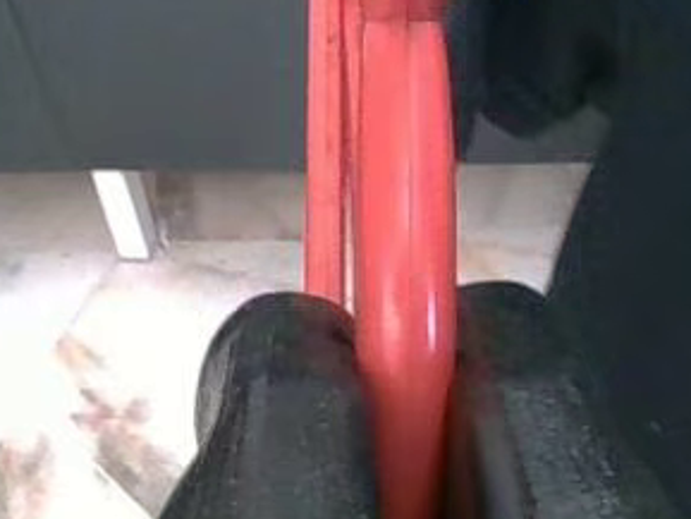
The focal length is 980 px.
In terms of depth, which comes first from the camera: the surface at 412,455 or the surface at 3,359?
The surface at 412,455
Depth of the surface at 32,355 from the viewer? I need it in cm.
104.4 centimetres
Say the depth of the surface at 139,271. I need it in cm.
111.3 centimetres
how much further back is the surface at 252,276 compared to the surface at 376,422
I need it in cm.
101.0 centimetres
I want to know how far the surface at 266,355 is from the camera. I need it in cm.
7.9 centimetres
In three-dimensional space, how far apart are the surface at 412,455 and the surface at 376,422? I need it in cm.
0.4 centimetres
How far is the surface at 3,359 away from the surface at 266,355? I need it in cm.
103.7 centimetres
